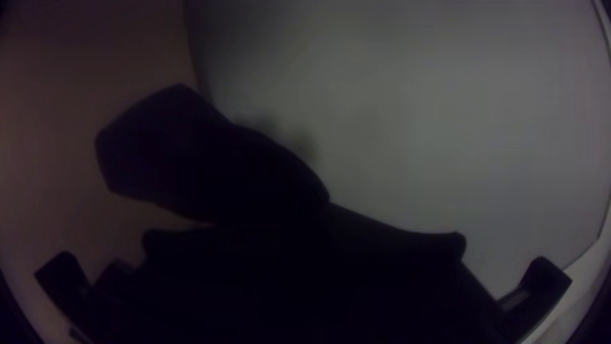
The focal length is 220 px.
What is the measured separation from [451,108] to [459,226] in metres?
0.251

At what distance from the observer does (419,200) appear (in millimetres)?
375

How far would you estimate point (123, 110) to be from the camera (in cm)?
20.1

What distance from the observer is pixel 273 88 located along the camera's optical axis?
1.354 ft

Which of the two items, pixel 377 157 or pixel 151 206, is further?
pixel 377 157

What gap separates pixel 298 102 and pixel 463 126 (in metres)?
0.310

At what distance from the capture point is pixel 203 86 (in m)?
0.358

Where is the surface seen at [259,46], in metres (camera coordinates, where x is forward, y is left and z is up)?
(0.398, 0.092, 0.199)

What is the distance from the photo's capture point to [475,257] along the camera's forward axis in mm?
356

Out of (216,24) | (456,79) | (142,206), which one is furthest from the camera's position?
(216,24)

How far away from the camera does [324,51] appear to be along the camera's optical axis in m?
0.364

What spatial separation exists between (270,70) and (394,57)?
0.234 m

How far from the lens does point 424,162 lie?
14.01 inches

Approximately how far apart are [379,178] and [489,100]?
26.3 cm

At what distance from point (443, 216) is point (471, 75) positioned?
28.0 cm

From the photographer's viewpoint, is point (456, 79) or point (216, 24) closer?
point (456, 79)

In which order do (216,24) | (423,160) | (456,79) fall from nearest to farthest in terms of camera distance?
(456,79), (423,160), (216,24)

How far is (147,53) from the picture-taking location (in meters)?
0.238

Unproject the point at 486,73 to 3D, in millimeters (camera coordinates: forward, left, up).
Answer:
(276, -324, 130)

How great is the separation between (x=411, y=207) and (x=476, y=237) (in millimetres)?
199

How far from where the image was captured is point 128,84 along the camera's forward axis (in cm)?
20.8

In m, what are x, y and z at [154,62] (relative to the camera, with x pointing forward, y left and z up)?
(0.252, 0.226, 0.125)

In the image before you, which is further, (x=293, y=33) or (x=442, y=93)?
(x=293, y=33)
